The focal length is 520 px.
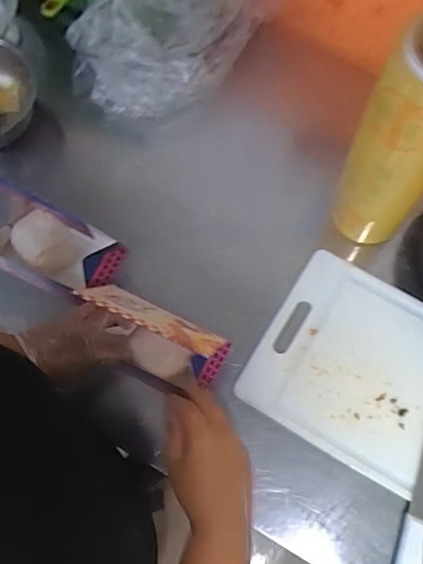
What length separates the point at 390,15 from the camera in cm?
80.6

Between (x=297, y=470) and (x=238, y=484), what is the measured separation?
0.198 metres

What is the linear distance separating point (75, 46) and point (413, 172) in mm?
516

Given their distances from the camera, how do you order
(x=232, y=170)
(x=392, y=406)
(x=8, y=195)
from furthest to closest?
(x=232, y=170) > (x=8, y=195) > (x=392, y=406)

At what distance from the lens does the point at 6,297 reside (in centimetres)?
73.9

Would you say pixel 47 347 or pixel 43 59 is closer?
pixel 47 347

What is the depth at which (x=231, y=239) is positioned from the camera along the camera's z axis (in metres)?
0.760

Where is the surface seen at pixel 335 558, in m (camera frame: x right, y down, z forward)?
(0.156, 0.347, 0.612)

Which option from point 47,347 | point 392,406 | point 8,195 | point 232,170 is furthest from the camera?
point 232,170

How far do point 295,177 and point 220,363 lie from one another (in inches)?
14.23

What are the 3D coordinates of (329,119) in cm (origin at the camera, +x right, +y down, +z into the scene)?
(19.8, -26.6, 89.2)

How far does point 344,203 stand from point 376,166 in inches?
4.80

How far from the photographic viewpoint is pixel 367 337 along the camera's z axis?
0.687 meters

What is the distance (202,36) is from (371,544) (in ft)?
2.320

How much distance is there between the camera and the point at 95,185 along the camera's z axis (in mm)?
808

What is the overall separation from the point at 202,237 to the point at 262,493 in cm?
36.3

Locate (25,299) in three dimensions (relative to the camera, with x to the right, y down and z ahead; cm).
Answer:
(-26.2, 2.7, 73.6)

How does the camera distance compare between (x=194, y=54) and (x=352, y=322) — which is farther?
(x=194, y=54)

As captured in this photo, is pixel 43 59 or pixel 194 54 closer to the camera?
pixel 194 54

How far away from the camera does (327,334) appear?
695mm

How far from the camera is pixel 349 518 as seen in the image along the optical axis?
0.625 meters

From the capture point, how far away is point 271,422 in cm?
66.5

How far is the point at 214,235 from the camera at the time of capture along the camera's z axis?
2.470ft
